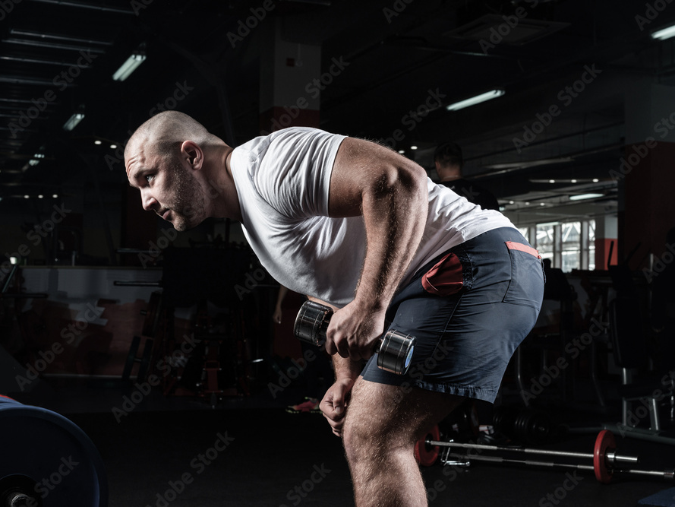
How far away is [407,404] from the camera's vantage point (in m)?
1.31

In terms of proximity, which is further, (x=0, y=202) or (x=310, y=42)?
(x=0, y=202)

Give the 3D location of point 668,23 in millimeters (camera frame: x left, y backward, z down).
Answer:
(-2843, -5672, -1976)

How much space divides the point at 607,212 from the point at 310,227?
1691cm

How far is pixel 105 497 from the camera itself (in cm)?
178

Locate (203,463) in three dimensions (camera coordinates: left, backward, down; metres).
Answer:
(0.61, -3.04, 0.95)

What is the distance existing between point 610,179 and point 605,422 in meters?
9.18

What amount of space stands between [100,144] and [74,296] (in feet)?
17.4

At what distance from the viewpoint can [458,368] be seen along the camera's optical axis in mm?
1309

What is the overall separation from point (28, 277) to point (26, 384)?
1260mm

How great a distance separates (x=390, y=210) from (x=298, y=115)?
198 inches

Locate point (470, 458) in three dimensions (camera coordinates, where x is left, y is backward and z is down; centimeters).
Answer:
(-58, -290, 89)

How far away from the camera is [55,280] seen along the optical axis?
5.81m

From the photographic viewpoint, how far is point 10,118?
36.9 feet

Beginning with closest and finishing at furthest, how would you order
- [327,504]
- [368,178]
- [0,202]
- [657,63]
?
[368,178] < [327,504] < [657,63] < [0,202]

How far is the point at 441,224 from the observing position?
1.38 m

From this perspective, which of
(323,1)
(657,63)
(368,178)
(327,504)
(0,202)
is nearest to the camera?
(368,178)

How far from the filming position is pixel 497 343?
4.39ft

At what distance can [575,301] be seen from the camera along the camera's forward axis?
21.3ft

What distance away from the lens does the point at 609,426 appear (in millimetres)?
3630

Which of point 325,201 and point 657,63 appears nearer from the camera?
point 325,201

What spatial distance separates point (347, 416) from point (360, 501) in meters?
0.17

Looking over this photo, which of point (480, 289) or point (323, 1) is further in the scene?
point (323, 1)
